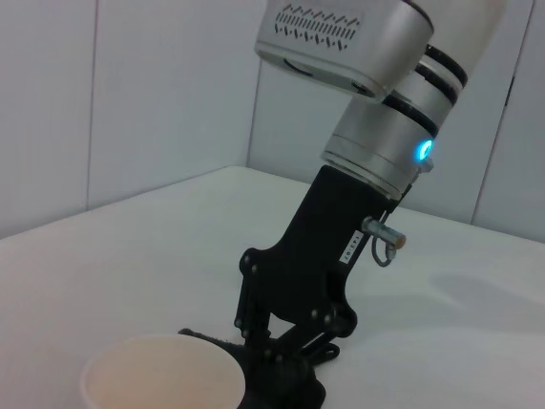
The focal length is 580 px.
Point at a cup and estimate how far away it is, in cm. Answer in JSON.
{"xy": [162, 396], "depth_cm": 29.1}
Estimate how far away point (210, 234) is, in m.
0.665
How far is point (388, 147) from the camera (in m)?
0.329
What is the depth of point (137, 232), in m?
0.633
